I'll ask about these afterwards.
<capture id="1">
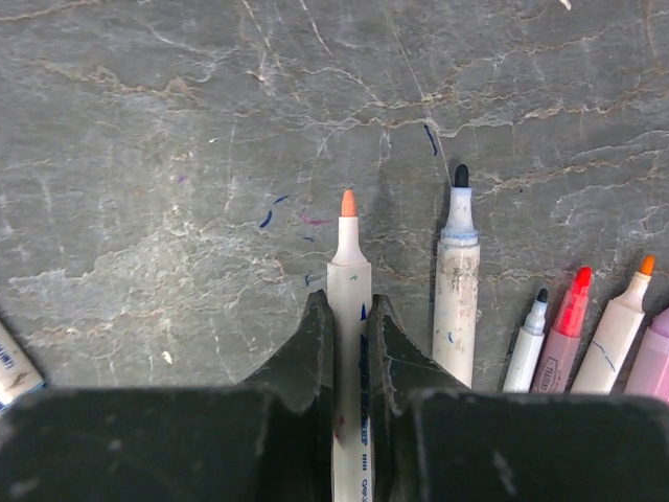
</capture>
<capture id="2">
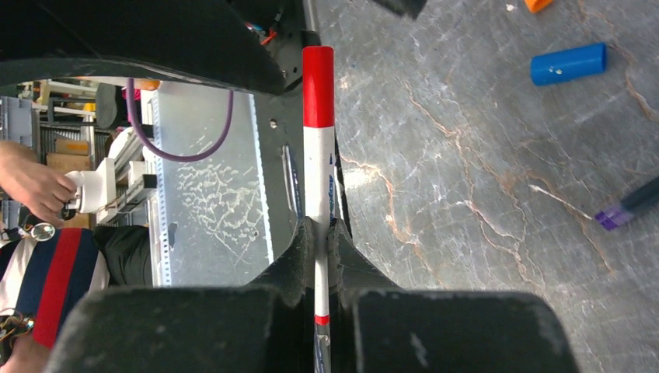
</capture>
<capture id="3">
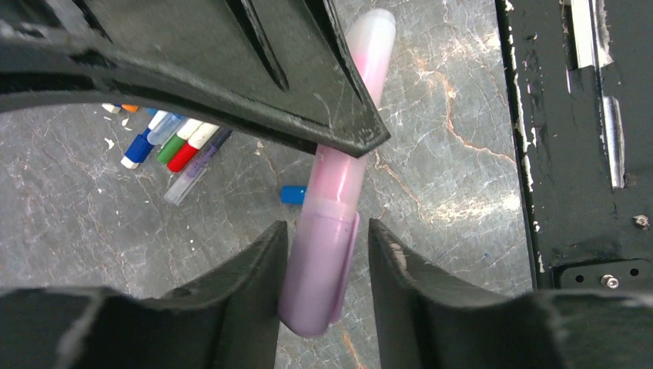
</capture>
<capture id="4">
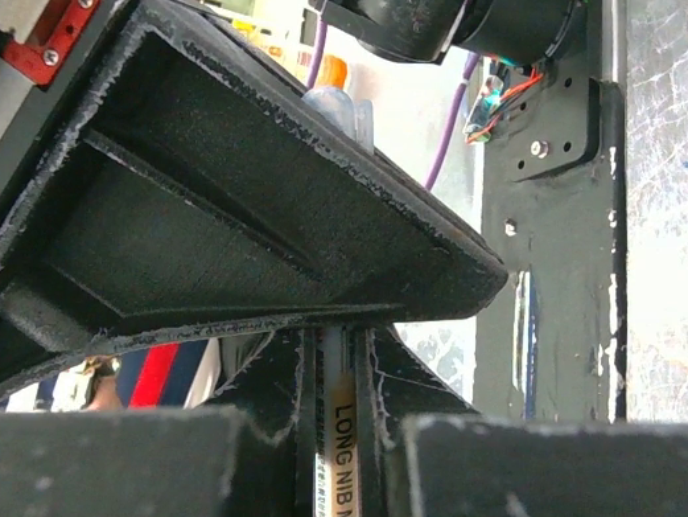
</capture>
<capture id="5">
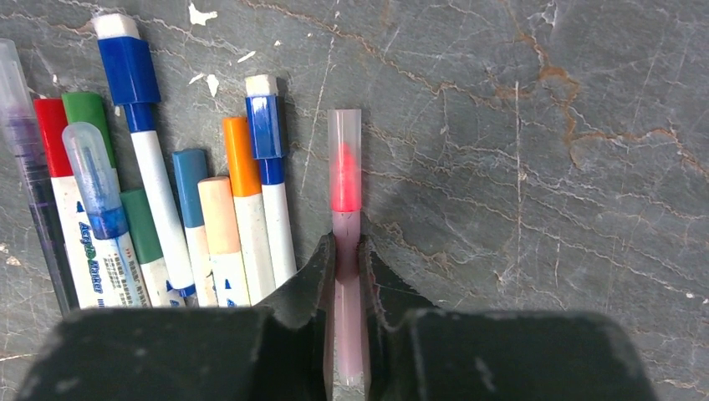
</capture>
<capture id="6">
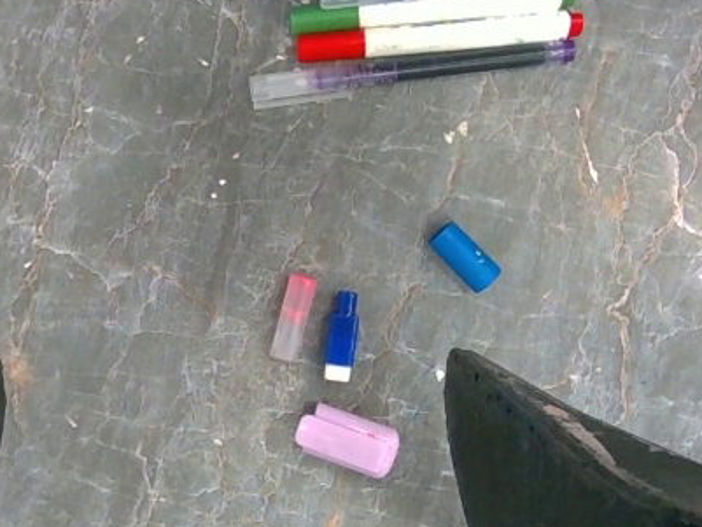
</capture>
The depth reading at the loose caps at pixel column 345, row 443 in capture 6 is 33.5 cm.
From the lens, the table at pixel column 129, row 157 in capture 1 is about 15.6 cm away.
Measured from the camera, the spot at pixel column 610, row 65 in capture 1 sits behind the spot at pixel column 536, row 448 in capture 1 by 11.7 cm.
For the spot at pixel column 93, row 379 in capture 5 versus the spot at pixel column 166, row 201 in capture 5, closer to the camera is the spot at pixel column 93, row 379 in capture 5.
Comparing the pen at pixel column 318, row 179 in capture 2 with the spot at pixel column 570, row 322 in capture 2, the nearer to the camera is the pen at pixel column 318, row 179 in capture 2.
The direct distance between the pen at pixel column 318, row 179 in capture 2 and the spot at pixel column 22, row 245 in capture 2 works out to 103.6 cm.
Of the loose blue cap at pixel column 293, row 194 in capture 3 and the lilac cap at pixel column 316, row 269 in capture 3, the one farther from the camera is the loose blue cap.
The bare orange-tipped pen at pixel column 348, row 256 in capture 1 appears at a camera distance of 12.9 cm.
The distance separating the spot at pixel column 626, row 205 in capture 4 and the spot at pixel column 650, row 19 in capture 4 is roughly 9.9 cm.
